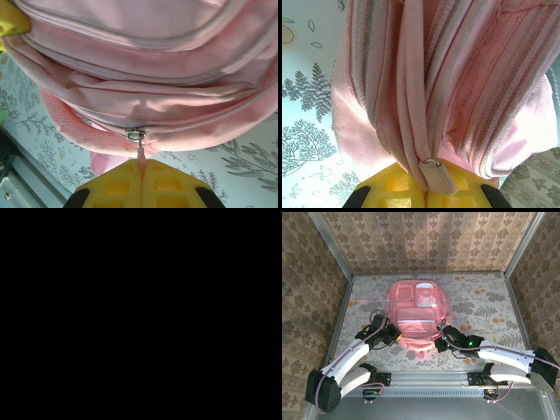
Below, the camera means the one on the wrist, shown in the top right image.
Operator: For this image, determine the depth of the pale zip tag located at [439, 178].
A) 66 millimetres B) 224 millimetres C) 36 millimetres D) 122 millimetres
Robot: A
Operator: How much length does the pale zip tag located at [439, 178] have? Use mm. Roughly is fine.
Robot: 16 millimetres
